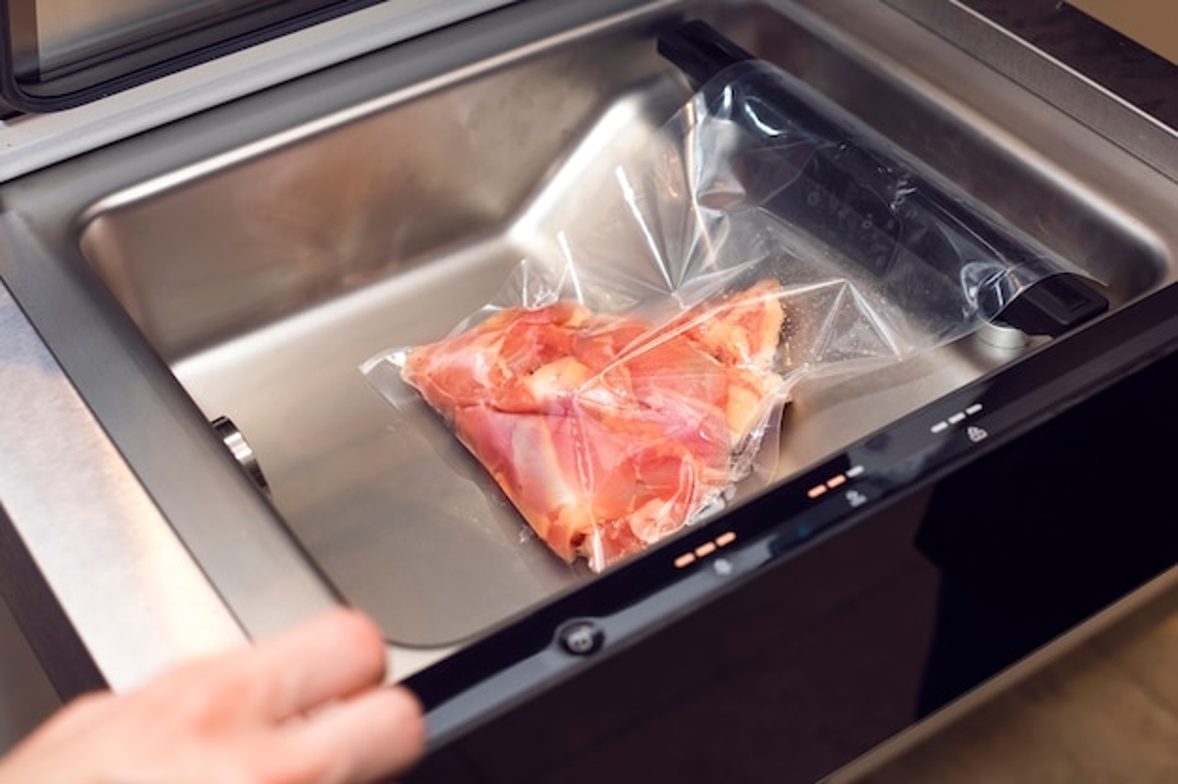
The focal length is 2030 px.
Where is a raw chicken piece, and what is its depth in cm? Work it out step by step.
Position in the image: (606, 414)
Edge pixels: (452, 425), (780, 388)
Size in the image = sqrt((780 - 452)**2 + (425 - 388)**2) = 330 px
Physical size ~ 14.1 cm
Depth = focal length * physical size / size in the image = 2030 * 14.1 / 330 = 86.7 cm
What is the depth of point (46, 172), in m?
0.866
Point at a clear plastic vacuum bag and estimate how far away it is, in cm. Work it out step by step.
Position in the image: (702, 316)
Edge pixels: (465, 446), (939, 192)
Size in the image = sqrt((939 - 465)**2 + (446 - 192)**2) = 538 px
Physical size ~ 23.8 cm
Depth = focal length * physical size / size in the image = 2030 * 23.8 / 538 = 89.8 cm
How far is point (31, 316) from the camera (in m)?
0.797
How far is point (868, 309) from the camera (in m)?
0.898
